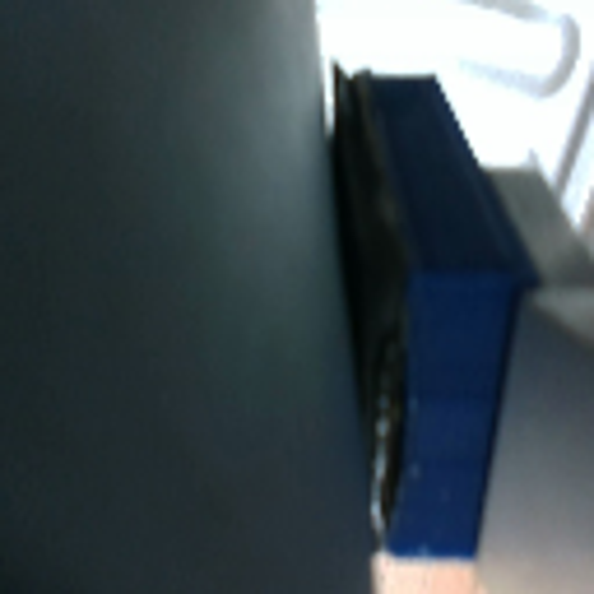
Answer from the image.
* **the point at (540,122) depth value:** 31 centimetres
